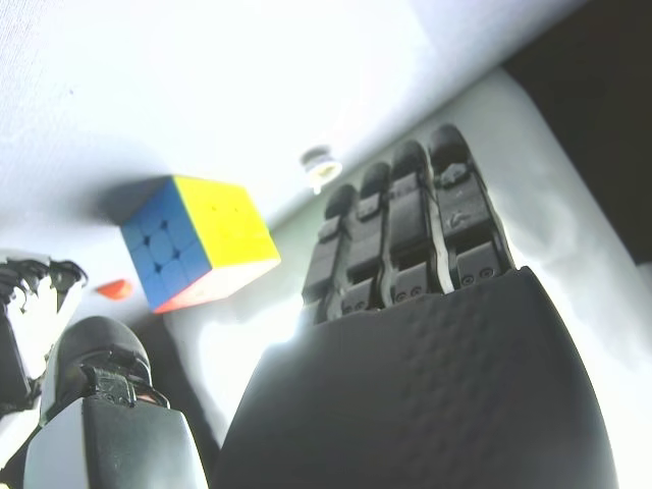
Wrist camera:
Relative to point (169, 286), how far back does point (563, 201) sit (m)? Digits only.
0.082
How far away from the viewer does point (143, 251) sit (m)? Digits only.
0.301
Judge whether point (533, 156) lies more than 0.84 m away from the camera. (yes/no)
No
Estimate depth: point (597, 313). Report lengths in m. Digits only.
0.358
What is the distance between the camera and point (603, 199) (m)? Digits only.
0.364
